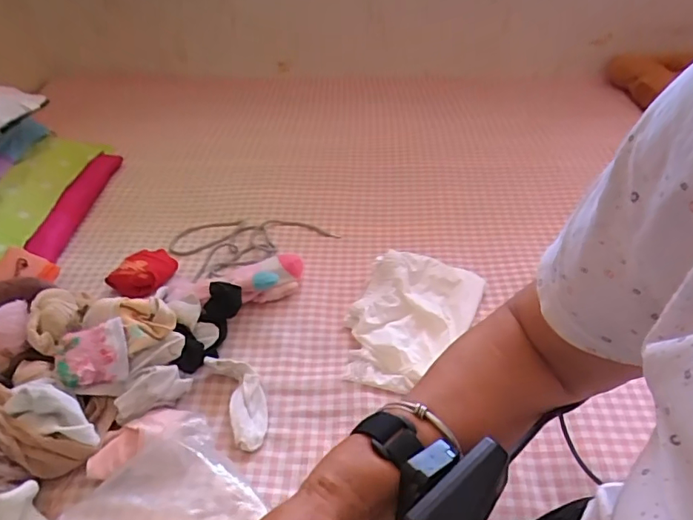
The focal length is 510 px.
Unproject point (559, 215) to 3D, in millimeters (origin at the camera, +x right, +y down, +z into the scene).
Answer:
(431, -89, 1025)

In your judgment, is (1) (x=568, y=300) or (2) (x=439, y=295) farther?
(2) (x=439, y=295)

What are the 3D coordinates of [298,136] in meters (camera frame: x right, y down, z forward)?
(-0.113, -0.289, 1.182)

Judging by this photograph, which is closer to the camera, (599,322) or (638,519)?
(638,519)

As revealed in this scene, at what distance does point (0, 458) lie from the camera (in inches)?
18.95

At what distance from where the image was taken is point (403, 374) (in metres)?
0.611

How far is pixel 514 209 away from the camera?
102.8 centimetres

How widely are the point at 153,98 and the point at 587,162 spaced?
1000 millimetres

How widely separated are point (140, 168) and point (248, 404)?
61.0 cm

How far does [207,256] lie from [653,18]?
120.5 centimetres

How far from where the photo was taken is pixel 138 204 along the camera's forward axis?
0.903 metres

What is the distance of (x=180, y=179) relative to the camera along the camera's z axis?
94.0cm

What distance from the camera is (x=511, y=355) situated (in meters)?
0.334

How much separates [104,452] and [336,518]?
34.4cm

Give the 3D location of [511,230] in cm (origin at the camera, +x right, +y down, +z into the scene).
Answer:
(33.6, -6.0, 103.2)

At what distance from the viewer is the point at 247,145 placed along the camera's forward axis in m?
1.289

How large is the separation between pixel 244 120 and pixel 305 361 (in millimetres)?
763

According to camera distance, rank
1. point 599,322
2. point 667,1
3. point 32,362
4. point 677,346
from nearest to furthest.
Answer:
point 677,346 < point 599,322 < point 32,362 < point 667,1

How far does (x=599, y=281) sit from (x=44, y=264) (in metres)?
0.746

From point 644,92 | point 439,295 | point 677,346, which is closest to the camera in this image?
point 677,346

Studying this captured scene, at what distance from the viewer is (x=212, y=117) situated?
47.30 inches

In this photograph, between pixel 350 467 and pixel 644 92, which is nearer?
pixel 350 467

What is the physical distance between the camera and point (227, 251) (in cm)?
82.4
